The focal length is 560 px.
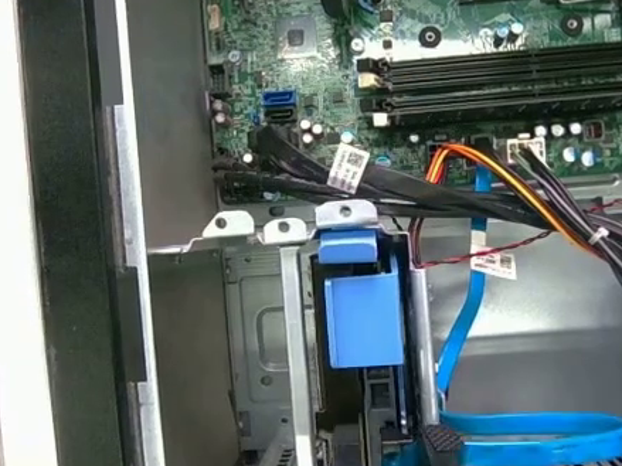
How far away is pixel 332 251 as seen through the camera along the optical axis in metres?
0.157

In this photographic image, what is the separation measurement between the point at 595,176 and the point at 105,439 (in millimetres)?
260

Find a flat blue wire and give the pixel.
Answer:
[527,428]

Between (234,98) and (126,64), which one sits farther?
(234,98)

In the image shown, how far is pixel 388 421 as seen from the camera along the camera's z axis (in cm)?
16.5

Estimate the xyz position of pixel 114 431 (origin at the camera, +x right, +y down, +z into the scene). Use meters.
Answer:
(-0.052, 0.053, 0.153)

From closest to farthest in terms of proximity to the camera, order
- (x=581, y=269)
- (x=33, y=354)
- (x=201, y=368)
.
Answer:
(x=201, y=368) → (x=581, y=269) → (x=33, y=354)

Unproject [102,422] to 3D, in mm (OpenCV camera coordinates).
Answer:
(-55, 50, 153)

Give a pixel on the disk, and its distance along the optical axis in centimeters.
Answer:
[364, 316], 16.1 centimeters

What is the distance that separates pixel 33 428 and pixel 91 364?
235 mm

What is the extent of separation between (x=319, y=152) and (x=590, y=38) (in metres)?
0.155

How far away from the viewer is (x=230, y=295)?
1.060 feet

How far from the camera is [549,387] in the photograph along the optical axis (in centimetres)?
30.6

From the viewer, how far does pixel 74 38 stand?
6.02 inches

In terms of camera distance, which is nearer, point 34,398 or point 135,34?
point 135,34

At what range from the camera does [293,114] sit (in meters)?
0.299

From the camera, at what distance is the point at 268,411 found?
12.65 inches

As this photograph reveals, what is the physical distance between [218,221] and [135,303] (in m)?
0.033

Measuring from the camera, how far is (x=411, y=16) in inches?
11.65
